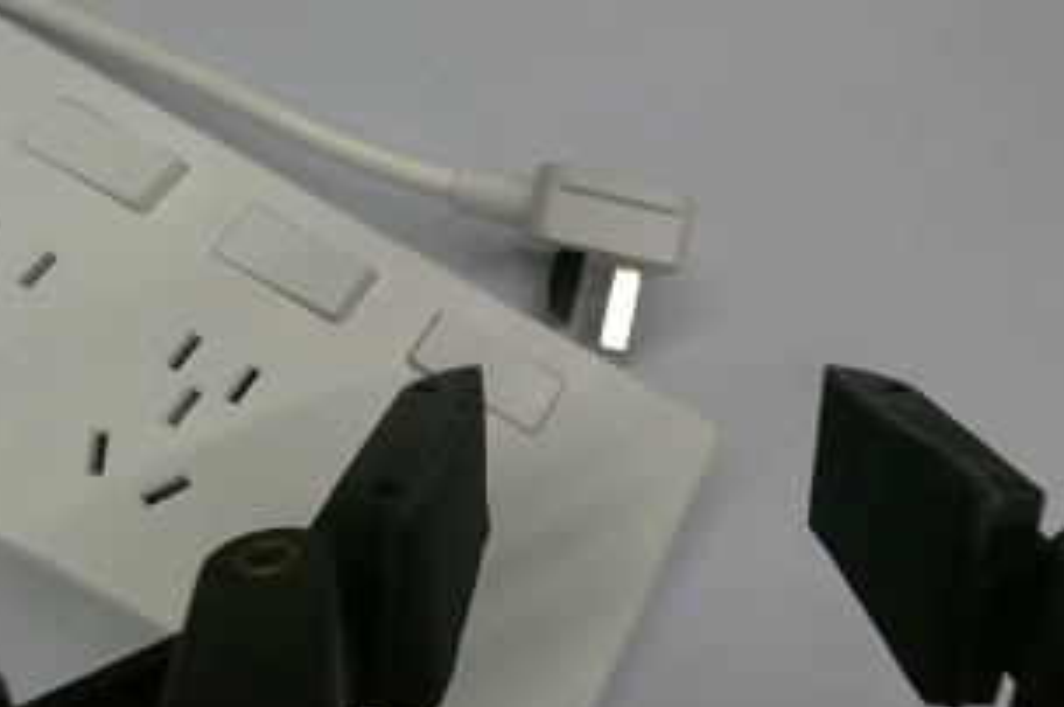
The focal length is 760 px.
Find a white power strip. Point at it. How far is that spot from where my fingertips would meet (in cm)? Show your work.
Where the fingertips would meet: pixel (670, 434), depth ~ 11.2 cm
White power strip: pixel (152, 334), depth ~ 14.3 cm
Ahead = object depth - fingertip depth = 14.3 - 11.2 = 3.1 cm
Right of the fingertips ~ -9.5 cm
Down from the fingertips ~ -1.8 cm
Total distance = sqrt(ahead**2 + right**2 + down**2) = sqrt(3.1**2 + (-9.5)**2 + (-1.8)**2) = 10.2 cm
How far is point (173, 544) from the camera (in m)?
0.13
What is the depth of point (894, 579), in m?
0.09
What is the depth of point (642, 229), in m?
0.16
